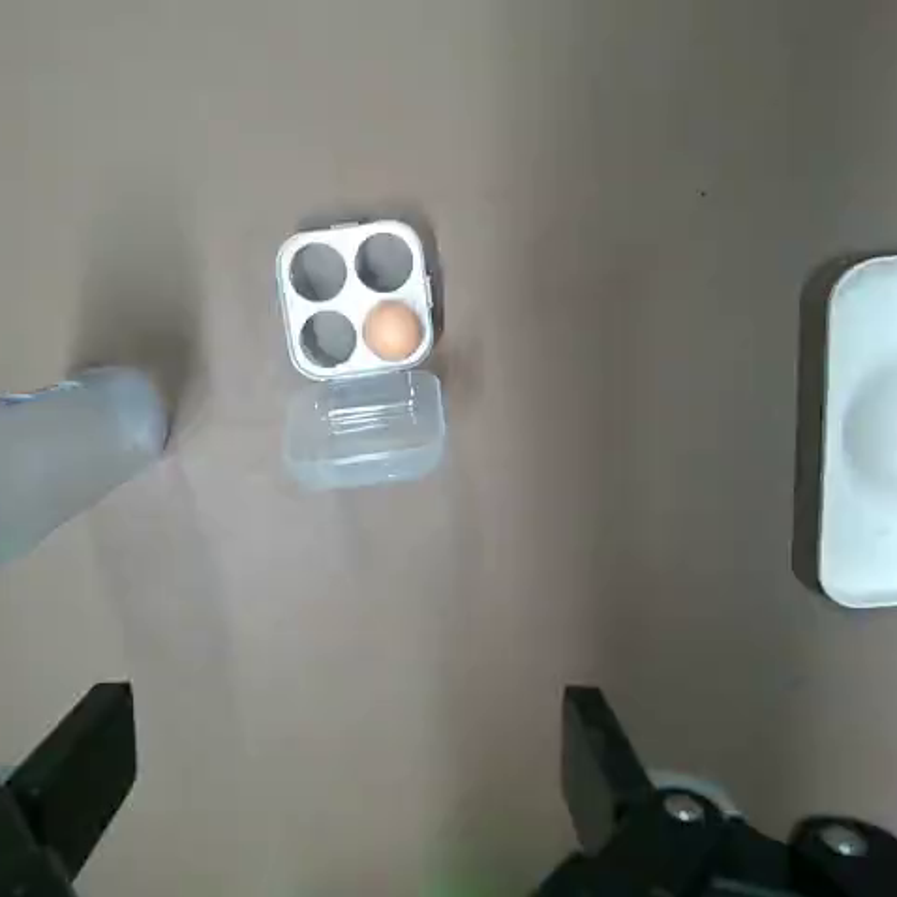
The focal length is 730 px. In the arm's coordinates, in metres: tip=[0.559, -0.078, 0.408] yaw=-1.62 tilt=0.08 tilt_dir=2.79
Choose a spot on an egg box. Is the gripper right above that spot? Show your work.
Egg box: at (364, 426)
Going straight down, the gripper lands at: (396, 450)
Gap right in the image ~ -0.027 m
Gap up in the image ~ -0.001 m
Image right, in the arm's axes = (cos(yaw), sin(yaw)) = (cos(-1.62), sin(-1.62)) = (-0.049, -0.999)
Image up, in the arm's axes = (-sin(yaw), cos(yaw)) = (0.999, -0.049)
Move = gap right * image right + gap up * image up = -0.027 * (-0.049, -0.999) + (-0.001) * (0.999, -0.049) = (0.000, 0.027) m
Target = tip + move = (0.559, -0.078) + (0.000, 0.027) = (0.559, -0.051) m
Length of the move = sqrt(0.000**2 + 0.027**2) = 0.027 m
Lined up (within 0.02 m)? 0.027 >= 0.02, so no
